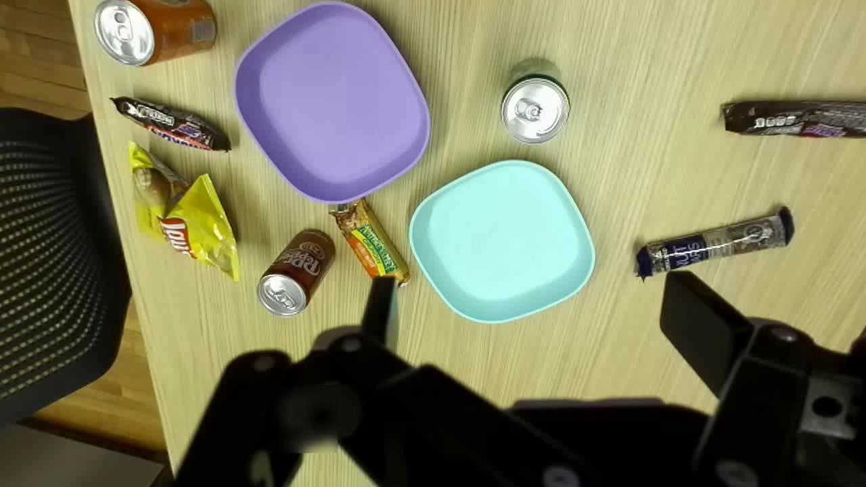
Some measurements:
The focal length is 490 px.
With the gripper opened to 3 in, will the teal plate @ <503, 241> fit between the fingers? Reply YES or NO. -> NO.
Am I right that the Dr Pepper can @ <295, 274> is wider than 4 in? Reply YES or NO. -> NO.
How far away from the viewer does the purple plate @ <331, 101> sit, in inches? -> The purple plate @ <331, 101> sits about 20.6 in away.
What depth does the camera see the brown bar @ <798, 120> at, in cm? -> 45.4 cm.
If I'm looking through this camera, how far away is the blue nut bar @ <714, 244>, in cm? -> 52.3 cm, roughly.
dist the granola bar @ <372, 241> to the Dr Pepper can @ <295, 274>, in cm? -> Roughly 9.4 cm.
